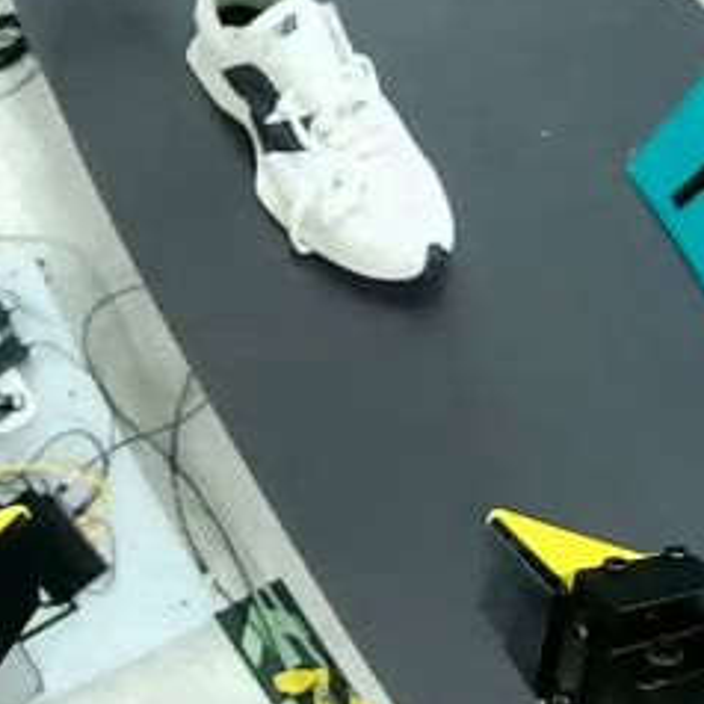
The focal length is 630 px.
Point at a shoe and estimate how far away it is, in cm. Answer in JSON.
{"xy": [317, 128], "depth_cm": 41.2}
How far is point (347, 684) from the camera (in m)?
1.021
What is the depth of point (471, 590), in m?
0.385
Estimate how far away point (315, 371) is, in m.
0.437
